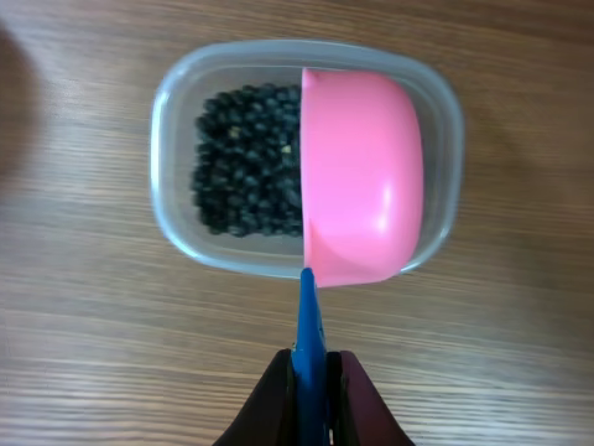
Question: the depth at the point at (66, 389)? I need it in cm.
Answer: 31.0 centimetres.

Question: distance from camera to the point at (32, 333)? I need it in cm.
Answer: 30.4 centimetres.

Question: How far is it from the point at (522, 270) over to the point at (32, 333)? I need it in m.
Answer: 0.364 metres.

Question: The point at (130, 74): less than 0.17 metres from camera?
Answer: No.

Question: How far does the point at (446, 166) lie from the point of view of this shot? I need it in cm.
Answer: 21.0 centimetres.

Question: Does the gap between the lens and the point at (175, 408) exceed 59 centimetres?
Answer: No.

